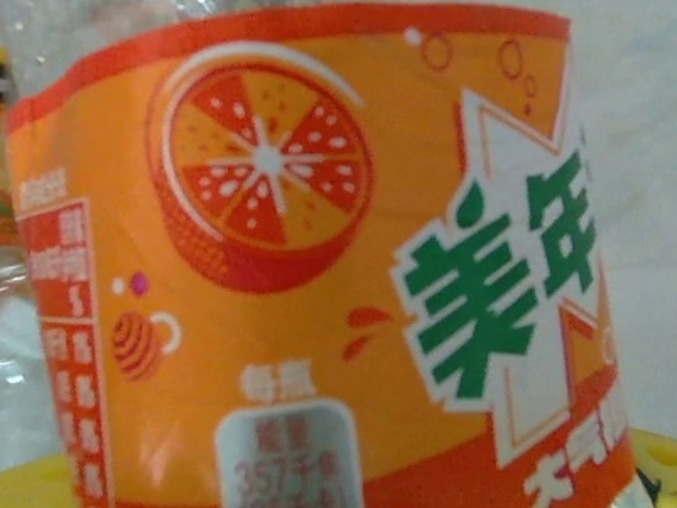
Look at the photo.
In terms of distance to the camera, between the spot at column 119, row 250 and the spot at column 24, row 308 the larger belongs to the spot at column 24, row 308.
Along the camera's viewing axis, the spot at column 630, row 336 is 20.3 cm out.
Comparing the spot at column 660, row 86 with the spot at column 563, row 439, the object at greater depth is the spot at column 660, row 86.
